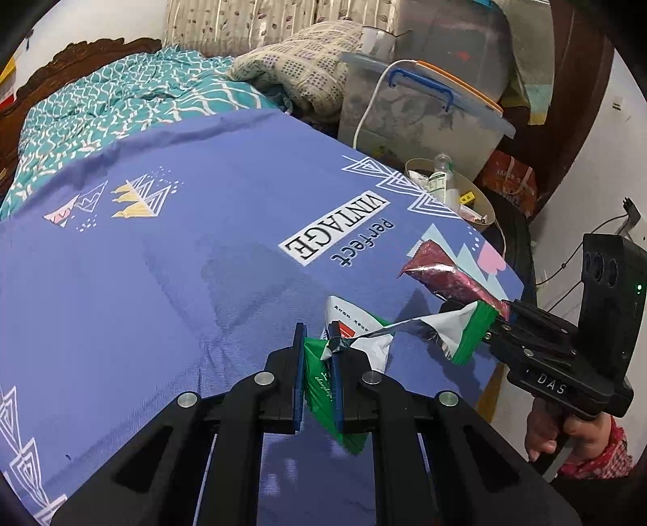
How far away from the viewer does point column 322, row 253 sit, in cm?
Answer:
Around 24.3 cm
Which of these two is further from the camera: point column 476, row 169, point column 364, row 251?
Answer:
Point column 476, row 169
Let me know the depth of point column 173, row 161. In cm, please.
Answer:
Around 33.4 cm
How far away does point column 345, row 66 sit from the point where this was shot, in cm?
Answer:
Around 52.3 cm
please estimate depth for point column 368, row 404
In cm, please.
Answer:
Around 6.8 cm
Let me know the depth of point column 205, row 284. In cm, please.
Answer:
Around 19.9 cm
How far from point column 476, row 169 is point column 322, row 253, in cm?
Answer:
Around 52.0 cm
